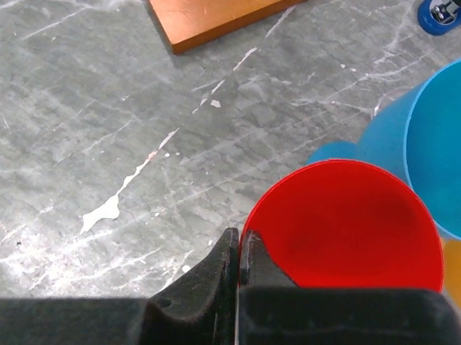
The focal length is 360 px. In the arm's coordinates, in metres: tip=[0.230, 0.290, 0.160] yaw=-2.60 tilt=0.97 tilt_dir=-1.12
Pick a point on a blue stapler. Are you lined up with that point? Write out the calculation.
Blue stapler: pixel (435, 20)
Going straight down, the gripper lands at: (227, 234)
Offset right in the picture ≈ 0.192 m
Offset up in the picture ≈ 0.199 m
Picture right, in the arm's axes = (cos(yaw), sin(yaw)) = (cos(-2.60), sin(-2.60)) = (-0.857, -0.516)
Picture up, in the arm's axes = (-sin(yaw), cos(yaw)) = (0.516, -0.857)
Move = offset right · picture right + offset up · picture up = 0.192 · (-0.857, -0.516) + 0.199 · (0.516, -0.857) = (-0.062, -0.270) m
New position = tip + move = (0.230, 0.290) + (-0.062, -0.270) = (0.168, 0.020) m
Length of the move = √((-0.062)² + (-0.270)²) = 0.277 m
Lined up (within 0.02 m)? 0.277 ≥ 0.02, so no
